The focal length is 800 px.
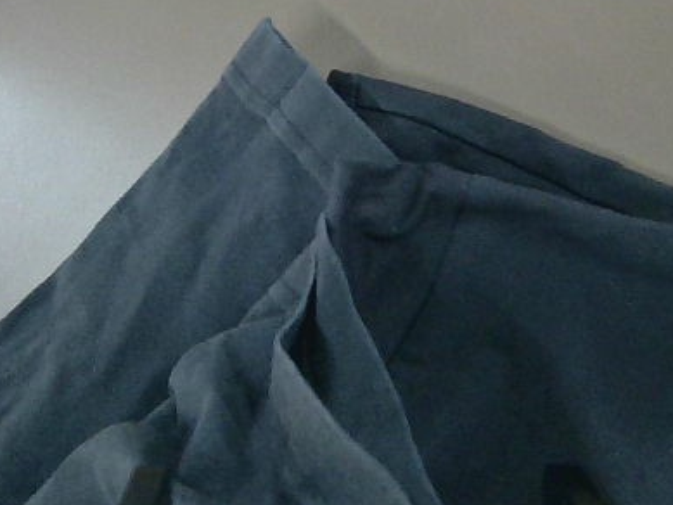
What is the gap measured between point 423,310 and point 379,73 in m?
0.082

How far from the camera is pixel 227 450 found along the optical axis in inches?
8.60

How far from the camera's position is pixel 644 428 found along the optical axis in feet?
0.666

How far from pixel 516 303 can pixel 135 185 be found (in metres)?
0.135

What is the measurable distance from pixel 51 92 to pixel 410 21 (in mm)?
142

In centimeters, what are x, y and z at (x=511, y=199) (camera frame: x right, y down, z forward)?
(4.9, -1.5, 22.6)

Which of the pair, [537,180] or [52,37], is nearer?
[537,180]

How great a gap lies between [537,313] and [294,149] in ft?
0.297

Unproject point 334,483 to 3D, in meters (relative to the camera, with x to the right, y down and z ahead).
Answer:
(-0.001, 0.057, 0.203)

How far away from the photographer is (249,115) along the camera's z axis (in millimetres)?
265

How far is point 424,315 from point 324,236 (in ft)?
0.120

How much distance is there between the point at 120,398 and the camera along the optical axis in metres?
0.256

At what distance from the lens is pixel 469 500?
0.211 meters

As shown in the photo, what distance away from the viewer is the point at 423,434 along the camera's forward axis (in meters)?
0.219

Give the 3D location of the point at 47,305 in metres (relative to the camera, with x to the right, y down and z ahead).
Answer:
(-0.101, 0.018, 0.275)

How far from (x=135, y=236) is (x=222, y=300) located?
0.042 m

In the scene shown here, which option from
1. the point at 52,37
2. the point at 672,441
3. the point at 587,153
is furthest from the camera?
the point at 52,37

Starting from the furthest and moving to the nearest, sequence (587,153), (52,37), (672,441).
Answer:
(52,37) → (587,153) → (672,441)

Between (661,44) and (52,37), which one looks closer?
(661,44)

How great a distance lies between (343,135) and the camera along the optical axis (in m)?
0.247

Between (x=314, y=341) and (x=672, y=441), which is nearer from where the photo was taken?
(x=672, y=441)

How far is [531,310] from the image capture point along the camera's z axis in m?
0.219

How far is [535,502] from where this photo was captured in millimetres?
207
